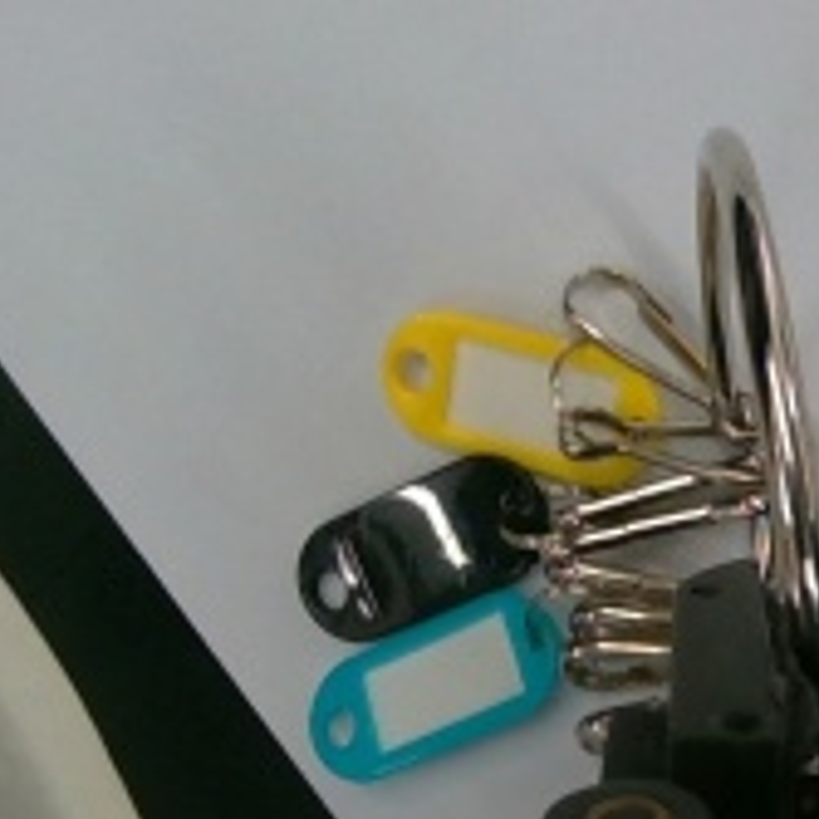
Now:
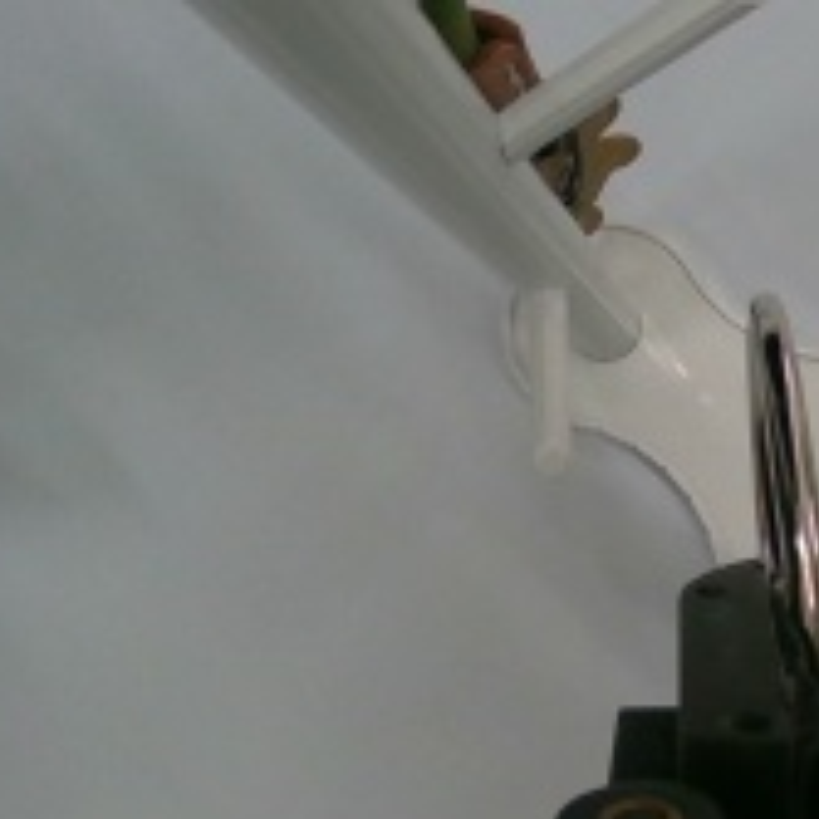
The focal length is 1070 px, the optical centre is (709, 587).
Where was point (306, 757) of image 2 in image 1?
out of view
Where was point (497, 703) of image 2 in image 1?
out of view
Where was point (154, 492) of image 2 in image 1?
out of view
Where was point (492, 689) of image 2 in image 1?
out of view
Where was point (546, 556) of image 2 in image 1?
out of view
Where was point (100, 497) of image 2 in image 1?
out of view
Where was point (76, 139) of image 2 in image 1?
out of view
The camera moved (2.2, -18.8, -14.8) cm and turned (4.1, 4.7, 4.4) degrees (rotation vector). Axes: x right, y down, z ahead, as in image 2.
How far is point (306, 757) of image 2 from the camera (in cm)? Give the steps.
In image 1: out of view, so can't triangulate
Estimated depth ≈ 32.5 cm
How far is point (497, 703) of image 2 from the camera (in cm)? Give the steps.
In image 1: out of view, so can't triangulate
Estimated depth ≈ 31.7 cm
